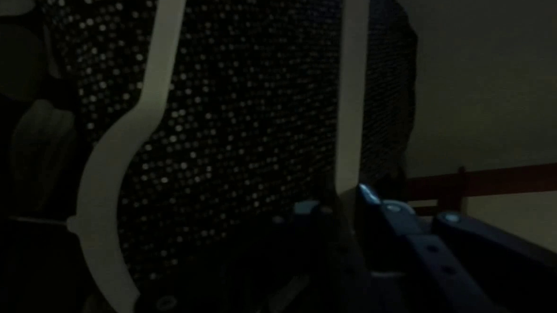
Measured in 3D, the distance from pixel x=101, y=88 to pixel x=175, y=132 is 0.037 metres.
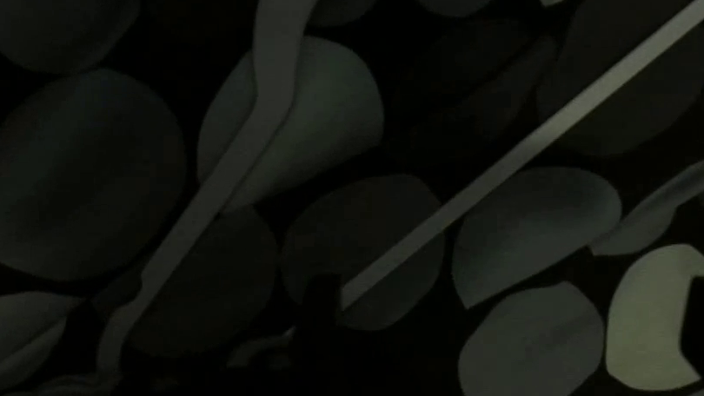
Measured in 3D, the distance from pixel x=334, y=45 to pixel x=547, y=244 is 0.137 metres.
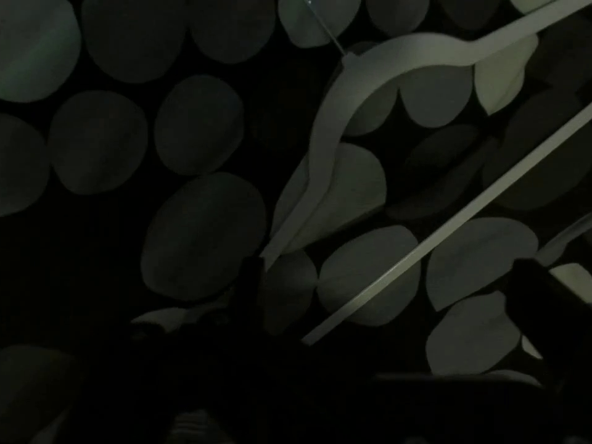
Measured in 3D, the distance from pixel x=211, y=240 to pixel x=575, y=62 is 0.265 metres.
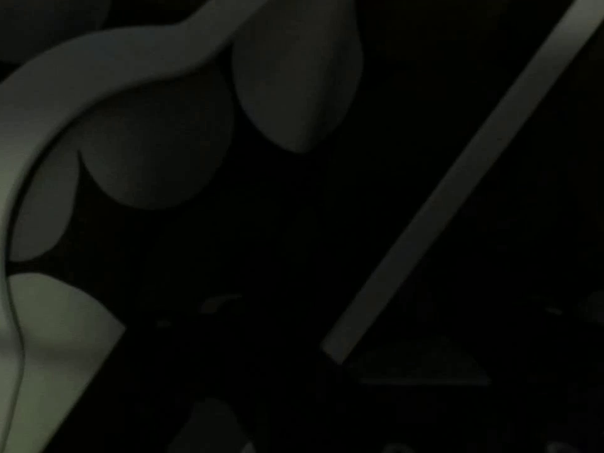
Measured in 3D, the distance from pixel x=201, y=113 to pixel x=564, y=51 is 0.107 metres.
